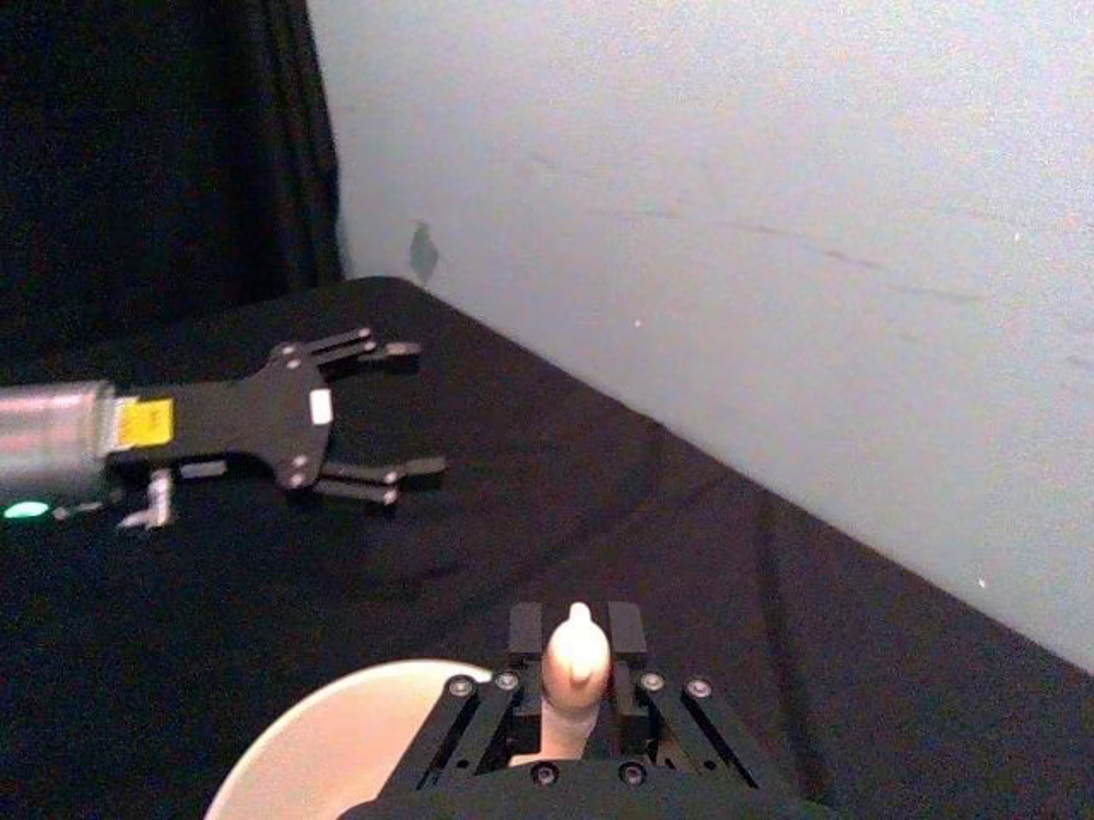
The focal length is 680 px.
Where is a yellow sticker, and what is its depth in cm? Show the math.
Position in the image: (146, 426)
Edges: (120, 423), (171, 423)
Size in pixels = 171 - 120 = 51 px
True size ≈ 2.2 cm
Distance = focal length × true size / size in pixels = 680 × 2.2 / 51 = 29.3 cm
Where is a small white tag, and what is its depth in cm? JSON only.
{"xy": [320, 397], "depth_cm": 33.2}
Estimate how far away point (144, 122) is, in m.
0.77
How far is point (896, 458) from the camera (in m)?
0.41
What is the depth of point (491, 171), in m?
0.63
